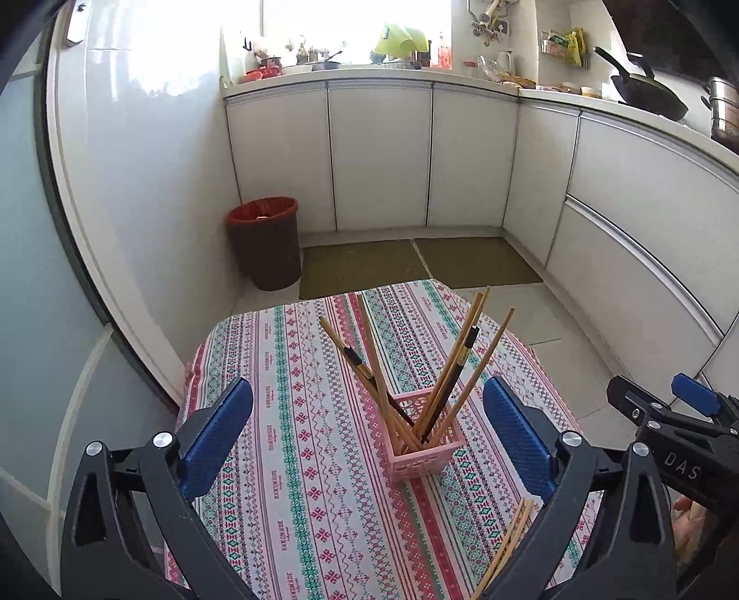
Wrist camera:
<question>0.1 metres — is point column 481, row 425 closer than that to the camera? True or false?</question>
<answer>false</answer>
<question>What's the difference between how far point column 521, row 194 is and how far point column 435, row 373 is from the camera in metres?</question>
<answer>0.636 metres</answer>
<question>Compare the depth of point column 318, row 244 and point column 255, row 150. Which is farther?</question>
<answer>point column 318, row 244</answer>
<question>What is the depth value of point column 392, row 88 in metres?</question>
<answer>0.852 metres</answer>
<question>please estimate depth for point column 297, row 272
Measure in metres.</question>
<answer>1.092 metres</answer>
